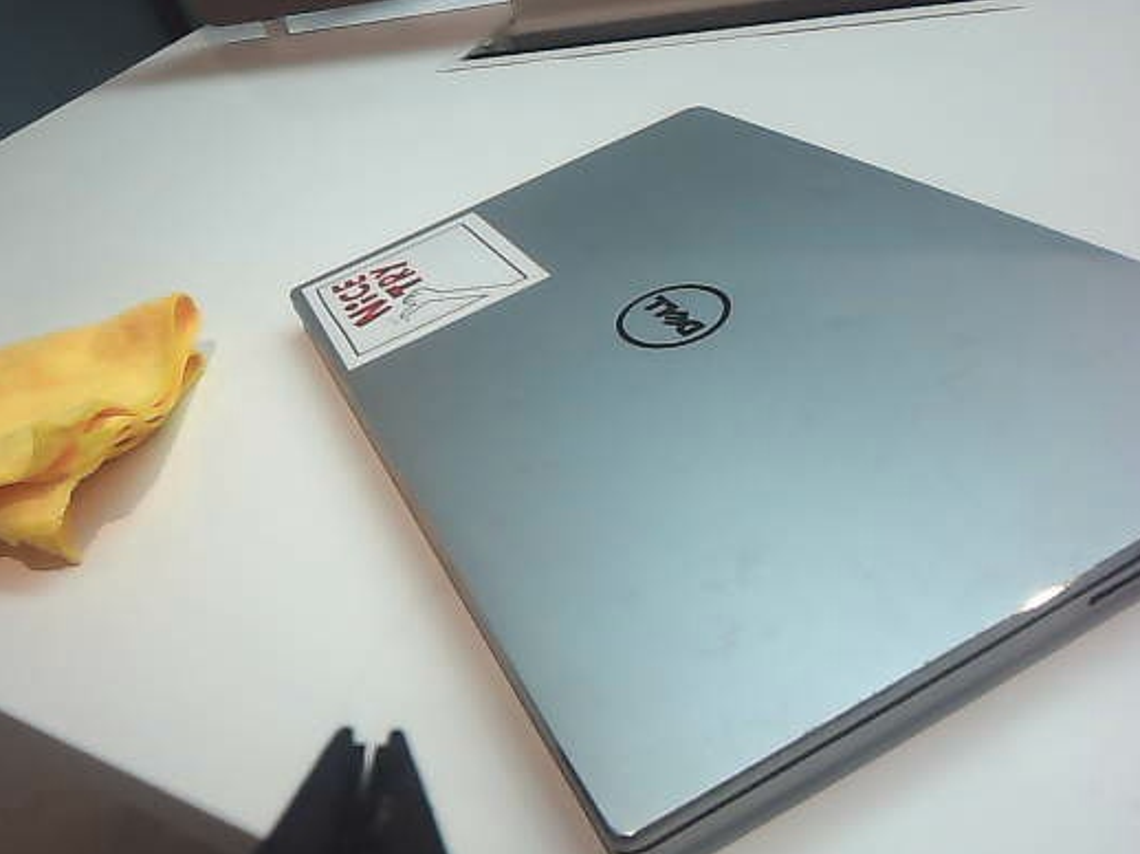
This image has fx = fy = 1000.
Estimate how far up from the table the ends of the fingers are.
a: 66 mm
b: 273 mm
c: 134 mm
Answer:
c
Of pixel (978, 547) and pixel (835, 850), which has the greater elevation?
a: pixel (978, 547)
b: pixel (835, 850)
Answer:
a
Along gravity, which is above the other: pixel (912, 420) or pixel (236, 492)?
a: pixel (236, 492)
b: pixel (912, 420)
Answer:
b
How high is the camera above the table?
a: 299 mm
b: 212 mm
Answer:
b
